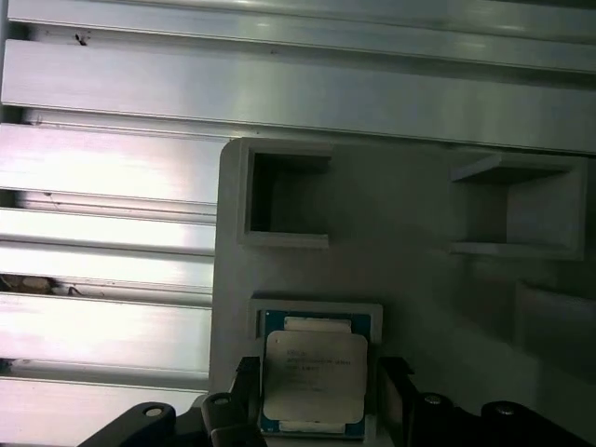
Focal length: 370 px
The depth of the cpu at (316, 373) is 0.154 metres.
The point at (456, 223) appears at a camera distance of 0.170 metres.
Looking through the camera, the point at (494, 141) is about 0.177 metres away.
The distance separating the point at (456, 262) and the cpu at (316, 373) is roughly 0.082 metres.
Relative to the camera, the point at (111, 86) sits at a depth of 0.174 metres.
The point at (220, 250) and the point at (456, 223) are 0.109 metres apart.
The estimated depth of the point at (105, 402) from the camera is 0.174 metres.
